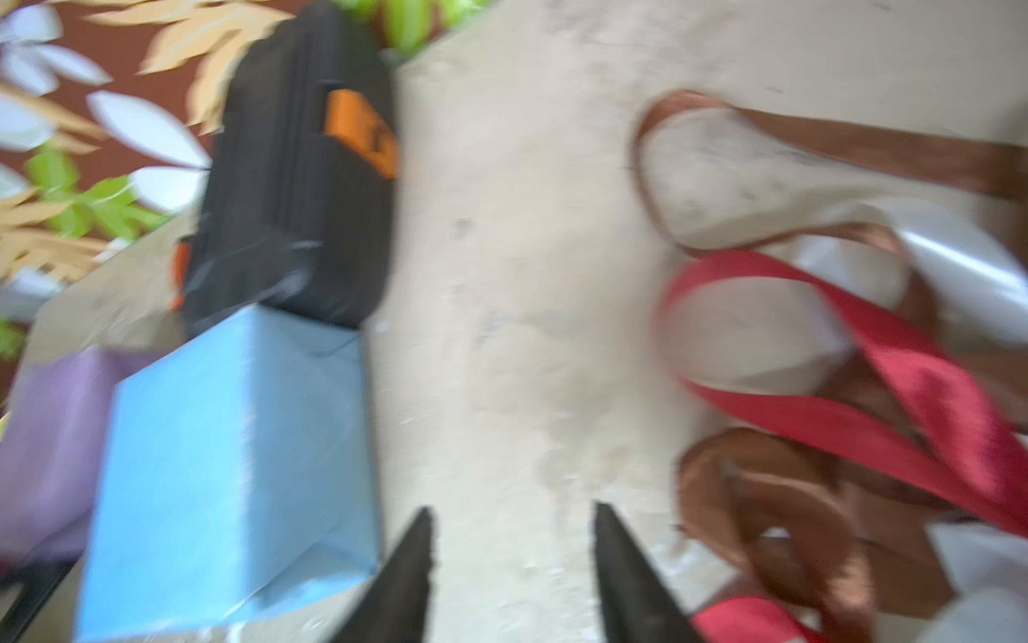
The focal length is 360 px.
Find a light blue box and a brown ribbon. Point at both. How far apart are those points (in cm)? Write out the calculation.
Light blue box: pixel (237, 518), depth: about 15.5 cm
Brown ribbon: pixel (854, 561), depth: about 11.3 cm
Offset across the image: about 22.6 cm
Depth offset = 15.5 - 11.3 = 4.2 cm
Straight-line distance = sqrt(offset across the image^2 + depth offset^2) = sqrt(22.6^2 + 4.2^2) = 23.0 cm
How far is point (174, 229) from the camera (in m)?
0.435
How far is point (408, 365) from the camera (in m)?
0.236
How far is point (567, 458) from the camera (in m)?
0.181
